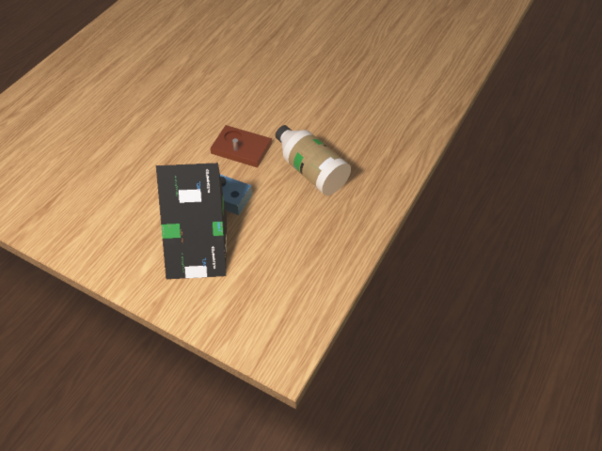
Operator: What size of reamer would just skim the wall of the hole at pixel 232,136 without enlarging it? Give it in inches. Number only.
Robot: 1.3
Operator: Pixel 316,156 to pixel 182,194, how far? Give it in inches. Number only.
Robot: 9.4
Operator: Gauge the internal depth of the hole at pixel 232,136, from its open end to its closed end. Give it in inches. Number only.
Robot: 0.2
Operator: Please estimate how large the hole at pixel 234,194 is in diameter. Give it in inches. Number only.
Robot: 0.6
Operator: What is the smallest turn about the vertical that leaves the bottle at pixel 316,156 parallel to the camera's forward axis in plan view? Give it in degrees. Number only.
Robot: 40
